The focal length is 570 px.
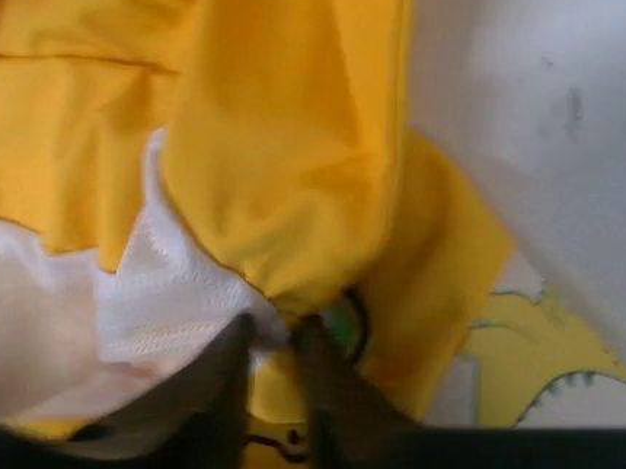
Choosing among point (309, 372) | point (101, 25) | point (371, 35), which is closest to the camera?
point (309, 372)

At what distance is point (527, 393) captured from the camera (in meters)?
0.146

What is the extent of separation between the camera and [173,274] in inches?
5.93

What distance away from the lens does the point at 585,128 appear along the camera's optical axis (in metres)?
0.122

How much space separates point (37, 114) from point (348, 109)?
9.9cm

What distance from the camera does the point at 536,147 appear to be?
0.127 meters

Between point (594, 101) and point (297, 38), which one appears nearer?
point (594, 101)

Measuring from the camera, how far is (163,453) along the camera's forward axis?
0.062 metres

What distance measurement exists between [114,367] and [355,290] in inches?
3.65

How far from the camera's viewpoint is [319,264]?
0.454 ft

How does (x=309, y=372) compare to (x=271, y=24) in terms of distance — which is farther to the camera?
(x=271, y=24)

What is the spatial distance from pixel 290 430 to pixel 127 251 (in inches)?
2.72

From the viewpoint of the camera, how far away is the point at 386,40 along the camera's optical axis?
0.128m

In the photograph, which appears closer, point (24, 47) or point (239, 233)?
point (239, 233)

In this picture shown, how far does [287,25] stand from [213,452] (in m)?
0.104

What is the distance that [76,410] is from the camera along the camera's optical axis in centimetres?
19.4

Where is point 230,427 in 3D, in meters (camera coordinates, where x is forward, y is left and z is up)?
(0.100, 0.015, -0.034)

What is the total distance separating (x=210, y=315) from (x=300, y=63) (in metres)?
0.069

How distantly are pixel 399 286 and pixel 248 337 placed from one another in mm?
42

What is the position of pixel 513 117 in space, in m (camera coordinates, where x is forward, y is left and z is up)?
(0.127, -0.044, 0.026)

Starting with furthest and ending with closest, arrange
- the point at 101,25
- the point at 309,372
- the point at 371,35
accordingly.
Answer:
the point at 101,25
the point at 371,35
the point at 309,372

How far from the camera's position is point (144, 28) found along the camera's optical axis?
6.22 inches

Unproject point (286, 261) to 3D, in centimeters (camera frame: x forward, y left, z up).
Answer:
(14.2, 0.7, -0.7)
